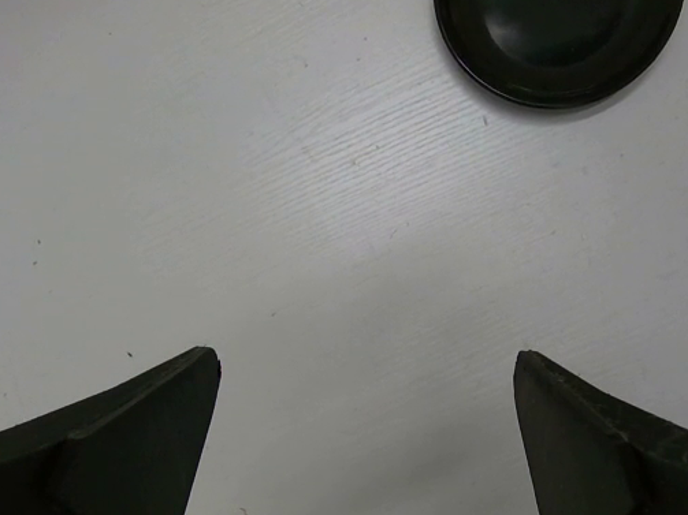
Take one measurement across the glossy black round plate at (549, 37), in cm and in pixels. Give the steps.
Real span ≈ 13.5 cm
Opposite edges: (443, 38), (668, 38)
Span in pixels = 668 - 443 = 225 px
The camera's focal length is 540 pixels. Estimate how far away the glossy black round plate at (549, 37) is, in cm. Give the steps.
Depth = focal length * real span / span in pixels = 540 * 13.5 / 225 = 32.4 cm
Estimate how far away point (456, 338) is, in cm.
35.9
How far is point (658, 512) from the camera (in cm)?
7.0
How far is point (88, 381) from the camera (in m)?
0.385
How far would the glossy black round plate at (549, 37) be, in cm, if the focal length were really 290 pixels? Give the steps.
Depth = focal length * real span / span in pixels = 290 * 13.5 / 225 = 17.4 cm
